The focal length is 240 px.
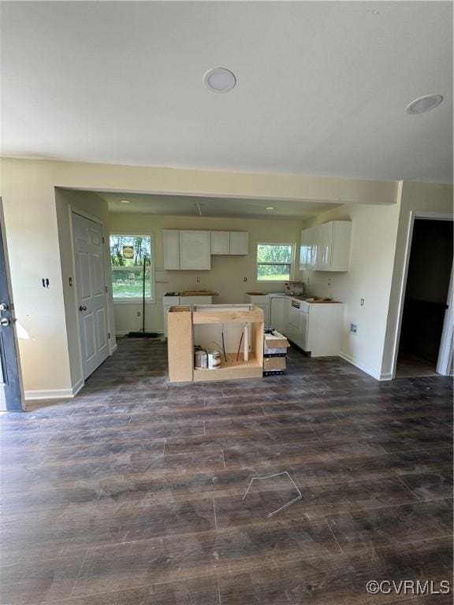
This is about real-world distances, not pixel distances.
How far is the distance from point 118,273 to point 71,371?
9.46 feet

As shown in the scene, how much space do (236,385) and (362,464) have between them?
5.00 feet

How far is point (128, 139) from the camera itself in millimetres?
2113

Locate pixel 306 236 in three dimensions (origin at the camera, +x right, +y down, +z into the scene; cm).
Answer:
(160, -133, 493)

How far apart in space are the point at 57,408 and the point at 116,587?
75.3 inches

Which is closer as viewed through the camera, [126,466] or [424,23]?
[424,23]

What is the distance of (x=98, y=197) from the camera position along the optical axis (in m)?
3.67

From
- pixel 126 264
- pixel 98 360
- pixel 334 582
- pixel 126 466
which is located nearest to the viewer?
pixel 334 582

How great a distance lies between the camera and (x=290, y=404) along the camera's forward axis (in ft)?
8.77

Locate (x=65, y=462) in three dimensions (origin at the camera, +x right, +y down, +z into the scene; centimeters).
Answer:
(-123, 123, 187)

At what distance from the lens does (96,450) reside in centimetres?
200

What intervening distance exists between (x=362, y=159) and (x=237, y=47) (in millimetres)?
1679

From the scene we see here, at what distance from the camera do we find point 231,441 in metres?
2.10

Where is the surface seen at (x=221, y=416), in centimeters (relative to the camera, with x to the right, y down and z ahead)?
(-5, 114, 245)

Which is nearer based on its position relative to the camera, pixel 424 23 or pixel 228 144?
pixel 424 23

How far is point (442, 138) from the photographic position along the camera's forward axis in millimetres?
2137

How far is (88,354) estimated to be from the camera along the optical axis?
10.8 ft

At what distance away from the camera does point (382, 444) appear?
2.08 meters

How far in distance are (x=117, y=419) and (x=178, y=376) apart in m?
0.89

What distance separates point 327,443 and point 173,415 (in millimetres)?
1442

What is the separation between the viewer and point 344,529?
1406 millimetres

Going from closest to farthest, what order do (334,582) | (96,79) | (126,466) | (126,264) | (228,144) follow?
(334,582) < (96,79) < (126,466) < (228,144) < (126,264)

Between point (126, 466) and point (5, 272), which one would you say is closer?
point (126, 466)
